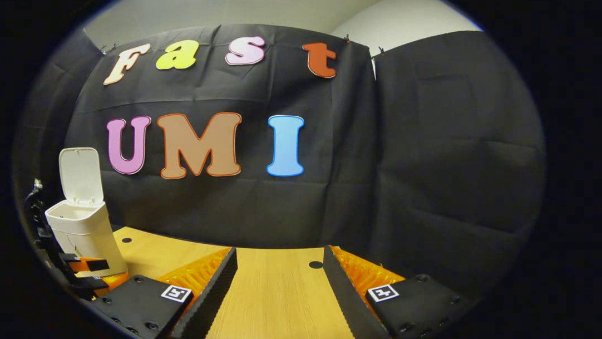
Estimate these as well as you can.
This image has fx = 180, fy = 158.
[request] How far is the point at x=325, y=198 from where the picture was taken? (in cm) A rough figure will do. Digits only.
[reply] 78
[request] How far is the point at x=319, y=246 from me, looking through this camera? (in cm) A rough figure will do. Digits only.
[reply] 80
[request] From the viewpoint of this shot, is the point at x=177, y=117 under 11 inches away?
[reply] no
